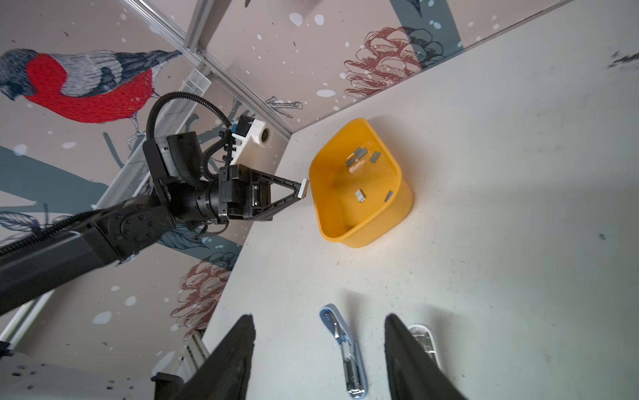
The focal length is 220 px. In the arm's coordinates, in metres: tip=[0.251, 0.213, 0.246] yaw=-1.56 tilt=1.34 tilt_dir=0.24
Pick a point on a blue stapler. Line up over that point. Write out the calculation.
Blue stapler: pixel (343, 349)
Where the gripper would land: (484, 383)
Gap right in the picture ≈ -0.151 m
Gap up in the picture ≈ 0.048 m
Picture right, in the arm's axes = (cos(yaw), sin(yaw)) = (cos(-1.56), sin(-1.56)) = (0.011, -1.000)
Picture up, in the arm's axes = (-sin(yaw), cos(yaw)) = (1.000, 0.011)
Move = gap right · picture right + gap up · picture up = -0.151 · (0.011, -1.000) + 0.048 · (1.000, 0.011) = (0.046, 0.152) m
Target = tip + move = (0.251, 0.213) + (0.046, 0.152) = (0.297, 0.365) m
Distance to move = √(0.046² + 0.152²) = 0.159 m
Already lined up (within 0.02 m)? 0.159 ≥ 0.02, so no
